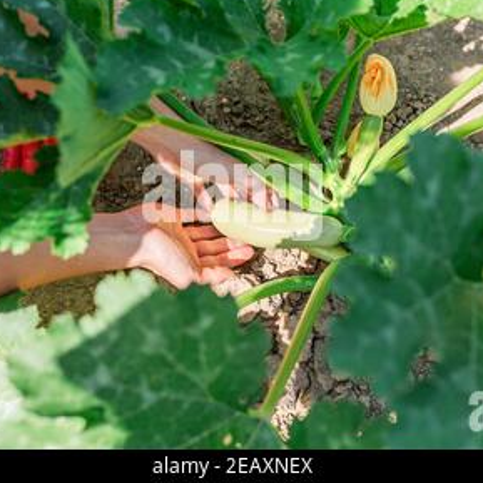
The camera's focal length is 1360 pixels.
[INFO] true distance the yellow squash blossom @ [378, 86] to the zucchini @ [276, 226]: 0.22 m.
[INFO] the yellow squash blossom distance from viewpoint: 1.65 m.
[INFO] 3D dist point [411, 238] to point [450, 166]: 0.07 m.
[INFO] the zucchini vs point [361, 228] closest: Point [361, 228].
[INFO] viewer distance to point [411, 238]: 1.18 m.
[INFO] point [311, 61] depth value: 1.29 m.
[INFO] point [450, 166] depth from viewpoint: 1.19 m.
